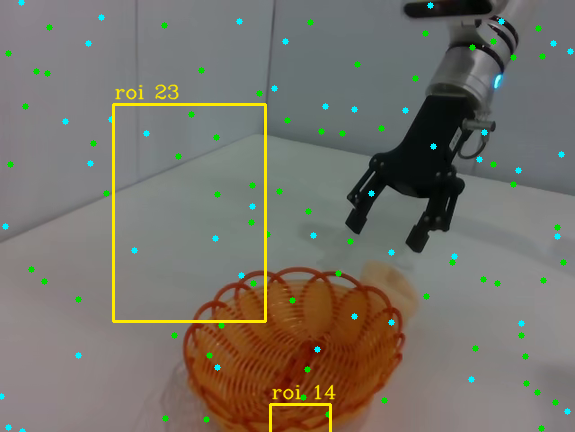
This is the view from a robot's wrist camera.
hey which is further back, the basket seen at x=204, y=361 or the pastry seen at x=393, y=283 The pastry, I'd say.
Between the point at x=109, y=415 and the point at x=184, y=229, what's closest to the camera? Closer: the point at x=109, y=415
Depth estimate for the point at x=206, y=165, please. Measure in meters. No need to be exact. I'd say 0.78 m.
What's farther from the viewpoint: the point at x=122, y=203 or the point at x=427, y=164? It would be the point at x=122, y=203.
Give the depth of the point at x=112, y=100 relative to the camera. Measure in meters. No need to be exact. The point at x=112, y=100 sits about 0.59 m away.
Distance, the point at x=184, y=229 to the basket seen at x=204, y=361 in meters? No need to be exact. About 0.25 m, straight-line.
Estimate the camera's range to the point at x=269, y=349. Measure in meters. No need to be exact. About 0.37 m from the camera.
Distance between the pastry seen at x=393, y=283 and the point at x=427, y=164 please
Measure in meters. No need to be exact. They're about 0.11 m apart.
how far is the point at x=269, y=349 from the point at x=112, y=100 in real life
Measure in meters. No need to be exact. Estimated: 0.35 m.
